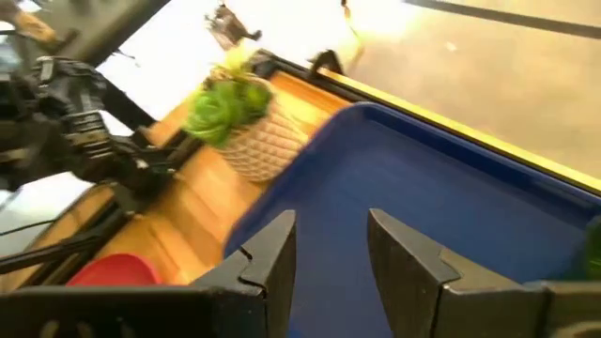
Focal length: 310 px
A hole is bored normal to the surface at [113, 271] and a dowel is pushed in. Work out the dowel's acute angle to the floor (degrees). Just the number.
64
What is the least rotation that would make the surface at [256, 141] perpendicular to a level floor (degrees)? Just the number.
5
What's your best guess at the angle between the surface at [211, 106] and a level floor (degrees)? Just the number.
5
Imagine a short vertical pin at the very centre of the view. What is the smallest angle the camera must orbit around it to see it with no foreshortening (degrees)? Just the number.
55
